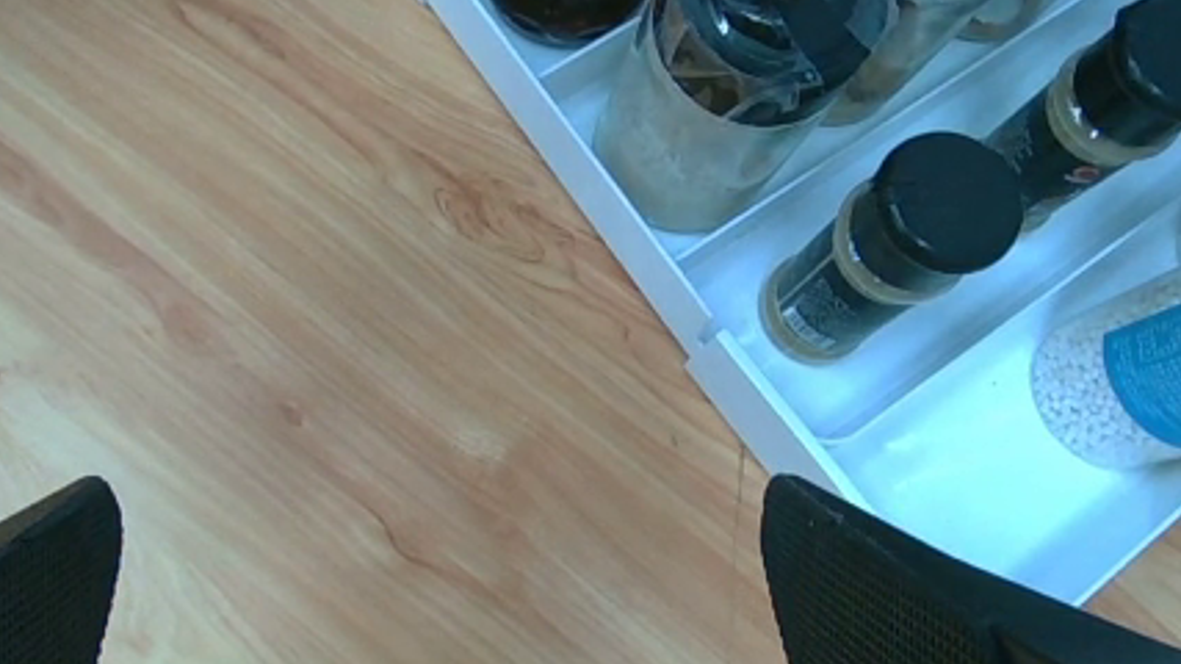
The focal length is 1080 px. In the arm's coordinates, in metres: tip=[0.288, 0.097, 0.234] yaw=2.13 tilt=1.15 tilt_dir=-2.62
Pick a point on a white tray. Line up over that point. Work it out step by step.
White tray: at (919, 427)
Going straight down, the gripper lands at: (393, 611)
Gap right in the image ≈ 0.186 m
Gap up in the image ≈ 0.066 m
Image right, in the arm's axes = (cos(yaw), sin(yaw)) = (cos(2.13), sin(2.13)) = (-0.531, 0.848)
Image up, in the arm's axes = (-sin(yaw), cos(yaw)) = (-0.848, -0.531)
Move = gap right × image right + gap up × image up = 0.186 × (-0.531, 0.848) + 0.066 × (-0.848, -0.531) = (-0.155, 0.123) m
New position = tip + move = (0.288, 0.097) + (-0.155, 0.123) = (0.133, 0.220) m
Length of the move = √((-0.155)² + 0.123²) = 0.198 m
Lined up already (within 0.02 m)? 0.198 ≥ 0.02, so no
